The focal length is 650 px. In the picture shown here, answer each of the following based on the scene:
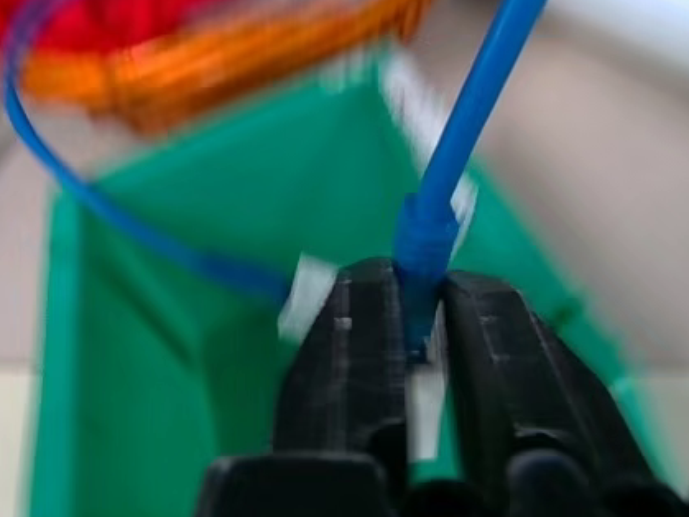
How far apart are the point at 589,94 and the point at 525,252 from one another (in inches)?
5.69

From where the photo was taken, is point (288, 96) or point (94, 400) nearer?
point (94, 400)

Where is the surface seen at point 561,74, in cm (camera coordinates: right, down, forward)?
(9.6, -8.1, 28.4)

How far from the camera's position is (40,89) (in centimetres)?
26.6

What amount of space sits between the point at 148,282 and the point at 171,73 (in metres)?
0.080

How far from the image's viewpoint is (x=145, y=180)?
0.215m

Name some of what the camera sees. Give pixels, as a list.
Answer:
- white coupler (423, 410)
- darker blue cable (84, 191)

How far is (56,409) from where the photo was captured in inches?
6.03

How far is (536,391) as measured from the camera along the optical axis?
0.068 metres

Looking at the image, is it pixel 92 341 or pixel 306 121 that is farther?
pixel 306 121

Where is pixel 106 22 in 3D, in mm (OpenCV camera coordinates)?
(-98, -97, 272)

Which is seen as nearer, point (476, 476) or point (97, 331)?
point (476, 476)

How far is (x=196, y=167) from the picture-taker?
0.217m

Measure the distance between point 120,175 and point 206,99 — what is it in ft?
0.188

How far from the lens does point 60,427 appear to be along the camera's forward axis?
0.149 m

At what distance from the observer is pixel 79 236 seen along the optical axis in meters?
0.193

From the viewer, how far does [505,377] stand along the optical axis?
0.069m

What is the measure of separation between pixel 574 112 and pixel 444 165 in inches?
7.98
